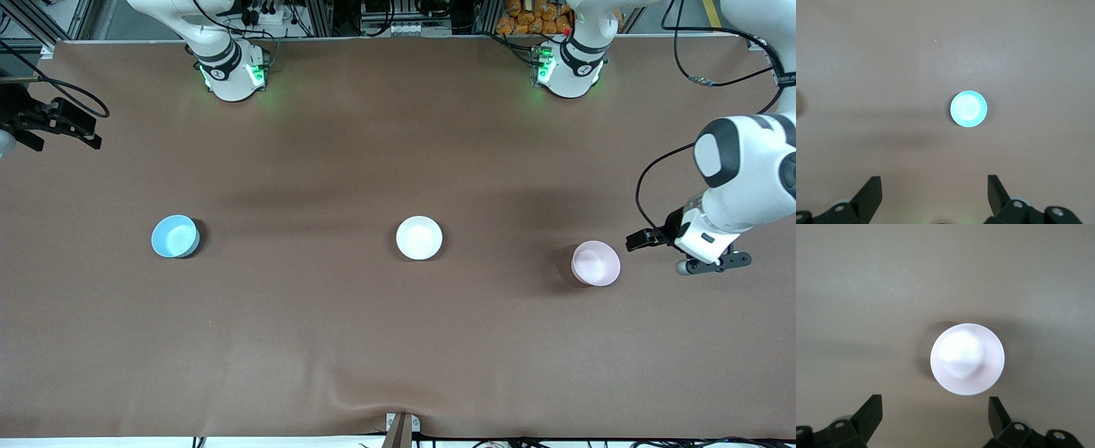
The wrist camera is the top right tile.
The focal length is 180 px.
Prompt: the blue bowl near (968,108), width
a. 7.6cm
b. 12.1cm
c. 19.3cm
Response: b

